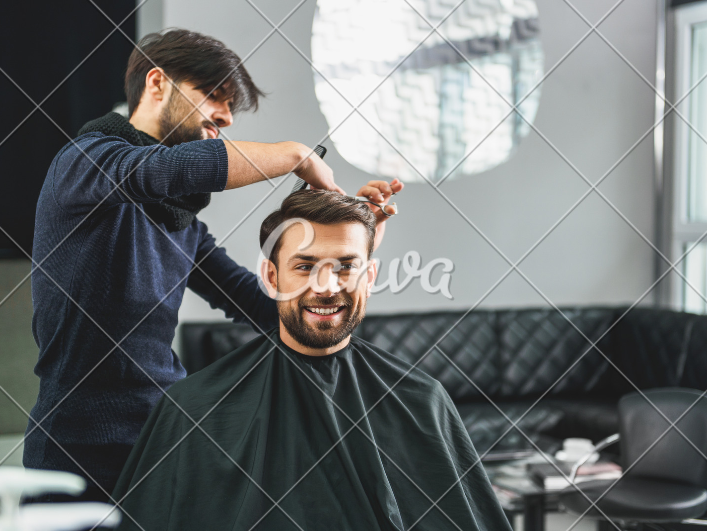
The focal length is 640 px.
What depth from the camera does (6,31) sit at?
2.12 meters

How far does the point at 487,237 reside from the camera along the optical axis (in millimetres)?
3660

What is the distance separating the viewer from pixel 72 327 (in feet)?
3.67

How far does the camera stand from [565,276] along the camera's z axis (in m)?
3.84

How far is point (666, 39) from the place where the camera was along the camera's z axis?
3863 mm

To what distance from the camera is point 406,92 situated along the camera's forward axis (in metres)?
3.16

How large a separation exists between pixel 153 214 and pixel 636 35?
364cm

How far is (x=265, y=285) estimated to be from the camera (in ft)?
4.34

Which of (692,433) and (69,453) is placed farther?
(692,433)

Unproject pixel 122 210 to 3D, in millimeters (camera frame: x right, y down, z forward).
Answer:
(-395, -94, 1097)

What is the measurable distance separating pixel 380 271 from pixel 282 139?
1365 millimetres

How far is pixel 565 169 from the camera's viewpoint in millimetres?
3772

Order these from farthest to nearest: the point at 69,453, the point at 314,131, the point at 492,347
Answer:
the point at 492,347 > the point at 314,131 > the point at 69,453

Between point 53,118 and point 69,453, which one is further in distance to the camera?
point 53,118

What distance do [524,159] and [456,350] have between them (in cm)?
118

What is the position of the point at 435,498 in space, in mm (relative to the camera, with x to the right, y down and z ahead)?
(160, 453, 1248)

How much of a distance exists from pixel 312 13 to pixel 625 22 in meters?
2.35

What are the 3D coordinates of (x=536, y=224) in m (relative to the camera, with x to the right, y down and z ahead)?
(1.07, -0.24, 3.73)

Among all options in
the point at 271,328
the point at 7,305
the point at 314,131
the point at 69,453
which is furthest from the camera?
the point at 314,131

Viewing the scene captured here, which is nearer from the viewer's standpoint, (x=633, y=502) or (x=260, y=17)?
(x=633, y=502)

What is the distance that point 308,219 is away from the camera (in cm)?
123

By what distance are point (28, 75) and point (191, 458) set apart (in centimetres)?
161

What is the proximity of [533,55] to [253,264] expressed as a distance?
2.15 metres
